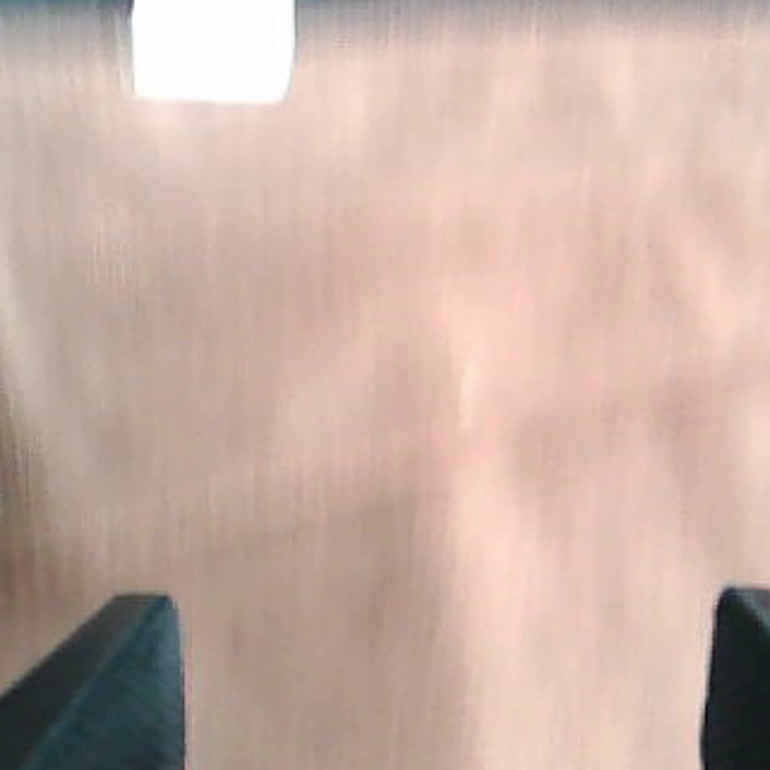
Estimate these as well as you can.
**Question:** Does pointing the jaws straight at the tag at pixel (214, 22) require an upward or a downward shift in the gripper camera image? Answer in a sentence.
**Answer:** That's a move up.

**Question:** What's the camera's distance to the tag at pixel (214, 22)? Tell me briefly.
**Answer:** Roughly 20.9 centimetres from the viewpoint.

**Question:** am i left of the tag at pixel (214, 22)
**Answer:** No.

